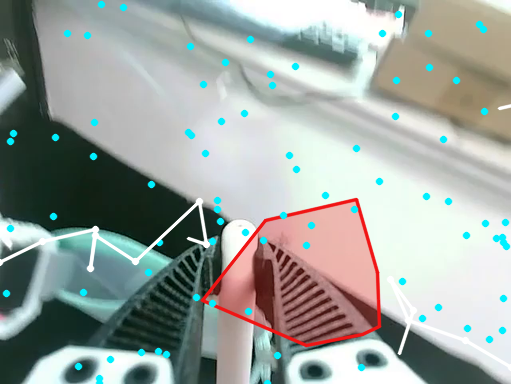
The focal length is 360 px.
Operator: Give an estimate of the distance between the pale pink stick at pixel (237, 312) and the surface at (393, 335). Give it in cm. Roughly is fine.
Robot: 42 cm
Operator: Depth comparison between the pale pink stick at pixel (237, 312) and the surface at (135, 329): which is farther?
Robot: the pale pink stick at pixel (237, 312)
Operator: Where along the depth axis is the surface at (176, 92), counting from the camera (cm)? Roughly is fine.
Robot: 51 cm
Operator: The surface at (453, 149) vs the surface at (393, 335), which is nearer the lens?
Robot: the surface at (453, 149)
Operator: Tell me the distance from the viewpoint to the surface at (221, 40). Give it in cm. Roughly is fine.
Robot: 42 cm
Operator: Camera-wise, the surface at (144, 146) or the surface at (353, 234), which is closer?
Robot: the surface at (353, 234)
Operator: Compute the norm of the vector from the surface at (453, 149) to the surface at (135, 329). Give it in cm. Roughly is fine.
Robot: 34 cm
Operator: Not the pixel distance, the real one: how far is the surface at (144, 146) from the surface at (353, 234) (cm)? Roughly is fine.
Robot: 36 cm
